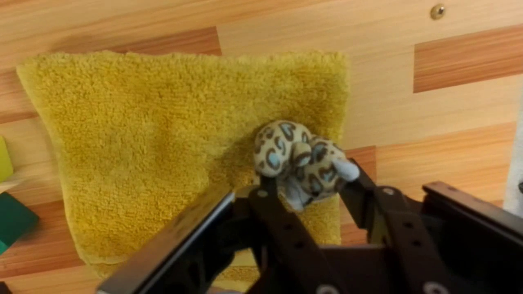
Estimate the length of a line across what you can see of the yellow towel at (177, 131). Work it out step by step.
True span ≈ 18.8 cm
Edge pixels: (59, 171), (347, 75)
Span in pixels = sqrt((347 - 59)^2 + (171 - 75)^2) = 304 px
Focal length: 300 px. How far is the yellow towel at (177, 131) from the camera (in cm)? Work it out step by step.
Distance from the camera = focal length * true span / span in pixels = 300 * 18.8 / 304 = 18.6 cm
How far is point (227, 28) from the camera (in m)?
0.165
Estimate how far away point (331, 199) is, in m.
0.196
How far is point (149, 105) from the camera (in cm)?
17.5
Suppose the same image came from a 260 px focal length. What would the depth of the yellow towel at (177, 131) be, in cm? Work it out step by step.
Distance from the camera = focal length * true span / span in pixels = 260 * 18.8 / 304 = 16.1 cm
